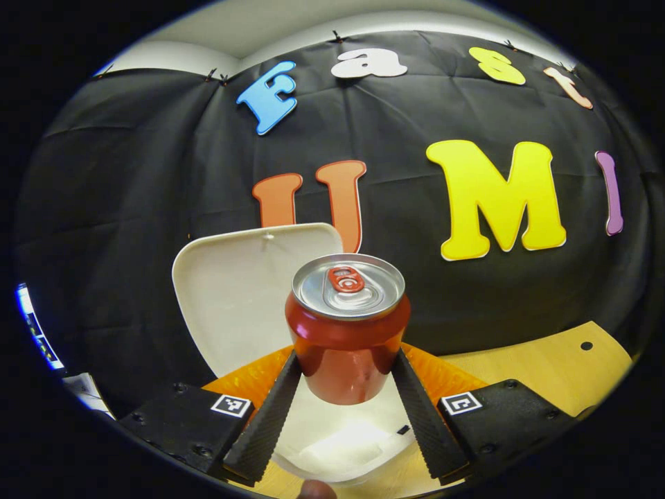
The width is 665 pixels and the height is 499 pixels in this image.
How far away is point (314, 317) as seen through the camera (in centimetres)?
9.0

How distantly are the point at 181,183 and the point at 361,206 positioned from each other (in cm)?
60.0

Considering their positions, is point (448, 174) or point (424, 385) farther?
point (448, 174)

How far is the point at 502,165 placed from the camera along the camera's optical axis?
0.36 metres

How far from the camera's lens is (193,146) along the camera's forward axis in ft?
1.95

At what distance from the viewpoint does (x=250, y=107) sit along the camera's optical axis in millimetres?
544

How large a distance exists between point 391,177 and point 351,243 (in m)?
0.19

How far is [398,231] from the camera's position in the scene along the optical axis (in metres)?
0.46

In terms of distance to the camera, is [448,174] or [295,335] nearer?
[295,335]

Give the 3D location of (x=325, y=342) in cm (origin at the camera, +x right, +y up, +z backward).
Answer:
(-0.4, -4.5, -8.8)

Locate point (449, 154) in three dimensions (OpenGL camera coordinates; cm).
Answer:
(25.0, 24.1, -39.6)

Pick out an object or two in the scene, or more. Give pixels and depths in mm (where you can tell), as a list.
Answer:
- white bin (337, 444)
- upright red pop can (348, 329): 86 mm

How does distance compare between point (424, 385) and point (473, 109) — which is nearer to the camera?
point (424, 385)

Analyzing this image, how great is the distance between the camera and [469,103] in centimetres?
36.4

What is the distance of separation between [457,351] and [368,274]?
553 mm

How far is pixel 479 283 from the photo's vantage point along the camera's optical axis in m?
0.41

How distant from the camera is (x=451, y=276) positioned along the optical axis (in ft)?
1.42

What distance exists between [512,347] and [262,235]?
2.329ft
